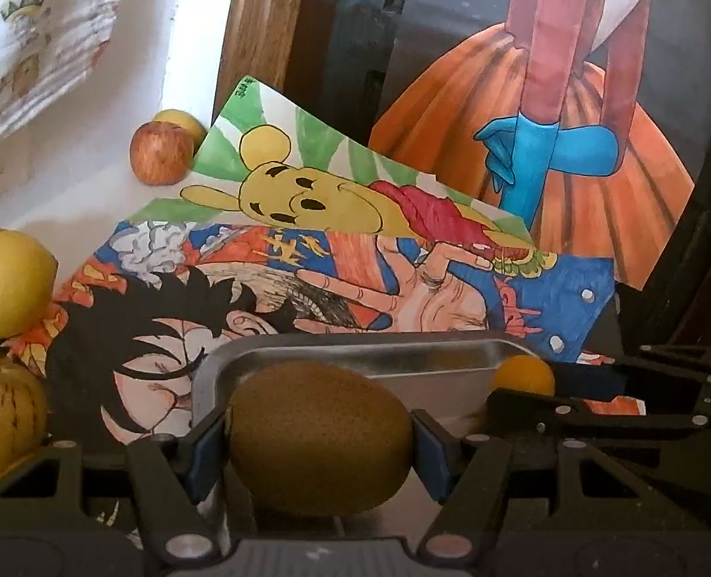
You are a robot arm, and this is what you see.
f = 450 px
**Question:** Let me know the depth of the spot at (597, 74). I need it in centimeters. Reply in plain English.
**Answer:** The spot at (597, 74) sits 58.1 cm from the camera.

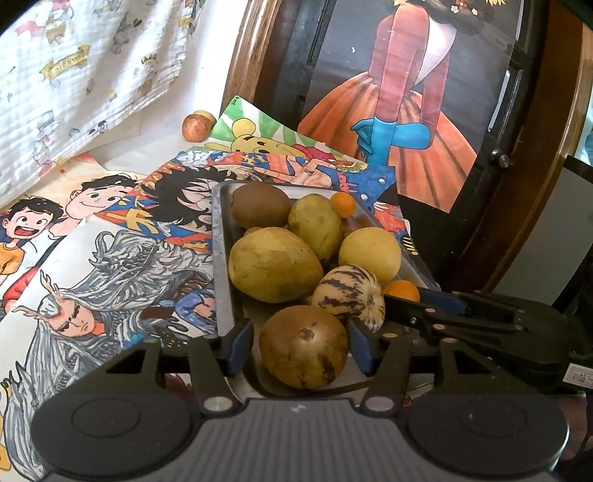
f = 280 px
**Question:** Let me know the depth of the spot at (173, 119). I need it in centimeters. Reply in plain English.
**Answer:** The spot at (173, 119) sits 50.2 cm from the camera.

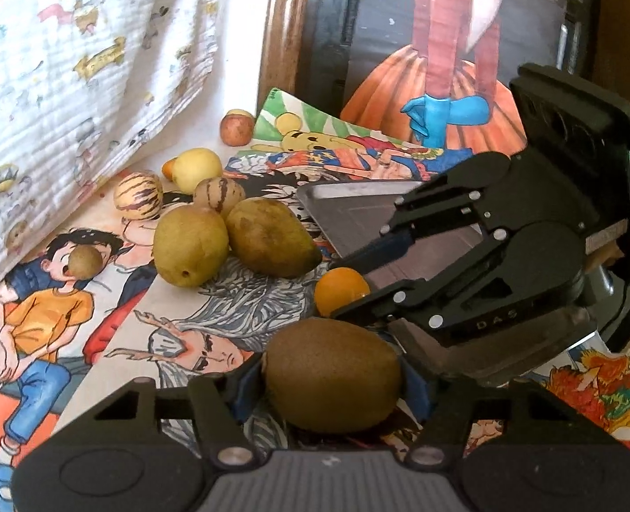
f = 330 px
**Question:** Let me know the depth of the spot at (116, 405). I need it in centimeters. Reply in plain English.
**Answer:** The spot at (116, 405) sits 7.3 cm from the camera.

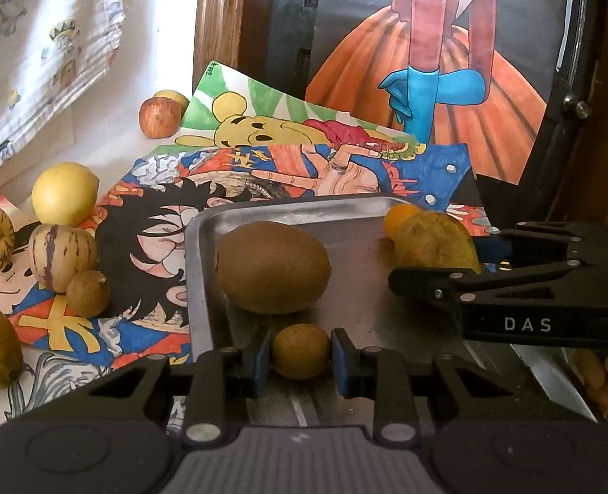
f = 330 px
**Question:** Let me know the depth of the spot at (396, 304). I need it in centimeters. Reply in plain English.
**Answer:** The spot at (396, 304) sits 20.5 cm from the camera.

